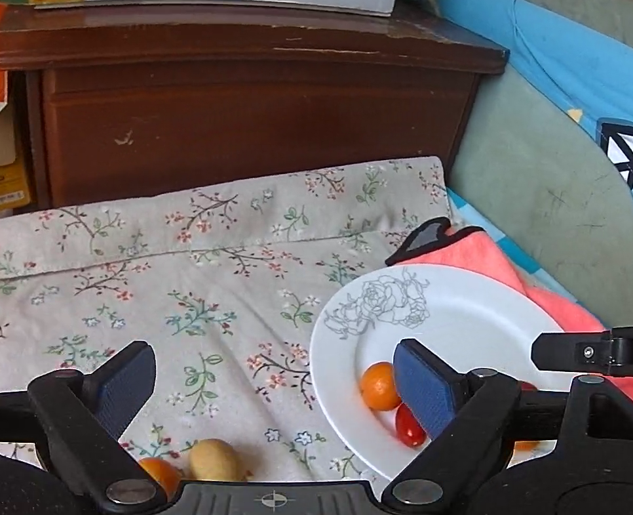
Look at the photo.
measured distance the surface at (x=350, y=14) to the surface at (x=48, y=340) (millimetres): 386
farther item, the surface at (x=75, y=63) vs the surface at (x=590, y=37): surface at (x=590, y=37)
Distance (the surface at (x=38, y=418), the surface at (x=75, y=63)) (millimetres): 282
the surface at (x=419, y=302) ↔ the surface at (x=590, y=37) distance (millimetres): 316
